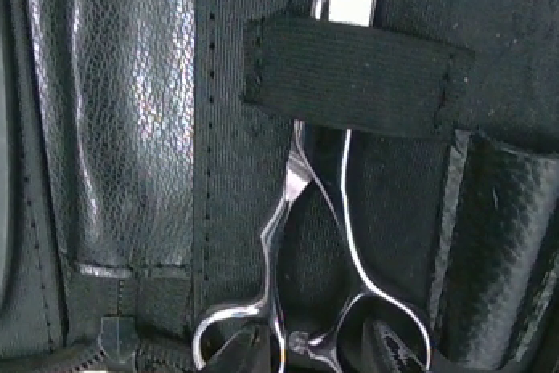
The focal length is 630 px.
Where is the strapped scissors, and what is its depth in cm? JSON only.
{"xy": [349, 4], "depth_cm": 11.6}
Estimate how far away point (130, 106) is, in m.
0.133
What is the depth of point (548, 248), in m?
0.138
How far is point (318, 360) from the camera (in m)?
0.159
